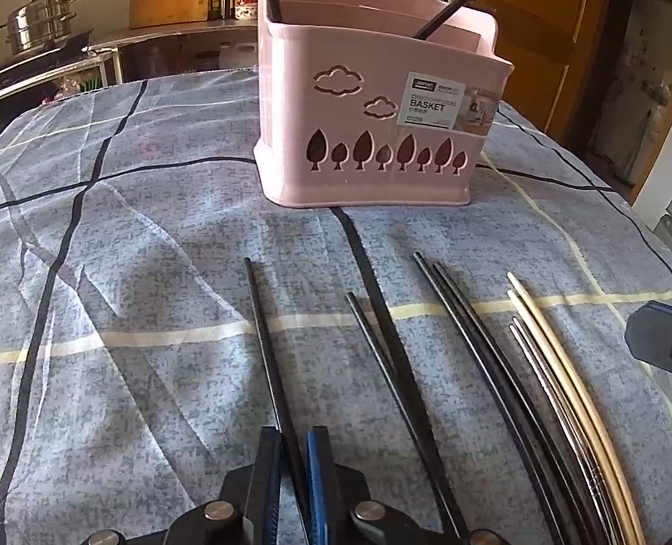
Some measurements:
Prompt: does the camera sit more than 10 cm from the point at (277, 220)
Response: yes

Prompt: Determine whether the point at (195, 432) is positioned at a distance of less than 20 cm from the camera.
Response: yes

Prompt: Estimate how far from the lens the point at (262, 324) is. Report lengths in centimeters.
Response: 15 cm

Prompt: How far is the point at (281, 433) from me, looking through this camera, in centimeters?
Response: 12 cm

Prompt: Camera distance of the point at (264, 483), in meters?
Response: 0.08 m

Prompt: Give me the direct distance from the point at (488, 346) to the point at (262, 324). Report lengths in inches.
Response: 4 in

